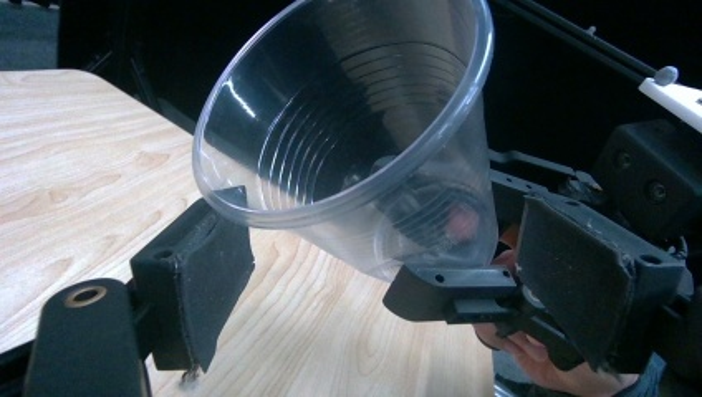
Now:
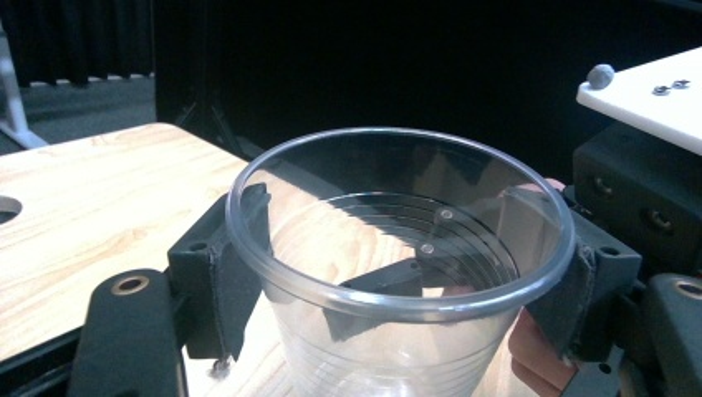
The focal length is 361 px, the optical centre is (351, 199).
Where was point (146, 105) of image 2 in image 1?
[42, 41]
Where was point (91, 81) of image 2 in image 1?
out of view
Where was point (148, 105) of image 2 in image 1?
[45, 42]
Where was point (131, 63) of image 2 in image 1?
out of view
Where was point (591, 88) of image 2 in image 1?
moved
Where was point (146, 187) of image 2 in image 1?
[65, 143]
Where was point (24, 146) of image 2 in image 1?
out of view
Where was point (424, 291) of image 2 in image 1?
hidden
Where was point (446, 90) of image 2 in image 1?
hidden
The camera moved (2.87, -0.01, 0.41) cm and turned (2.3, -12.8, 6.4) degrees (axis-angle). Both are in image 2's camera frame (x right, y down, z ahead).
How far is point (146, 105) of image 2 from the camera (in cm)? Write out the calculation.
In image 1: (42, 41)
Lens distortion: small
Without the rotation = (42, 41) rotated by (-2.3, 12.8, -6.4) degrees = (152, 105)
Parallax in x = 152 - 146 = 6 px, too small to triangulate
Depth by eye ≈ 197.2 cm
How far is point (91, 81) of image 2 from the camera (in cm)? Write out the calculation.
In image 1: out of view, so can't triangulate
Depth by eye ≈ 203.7 cm
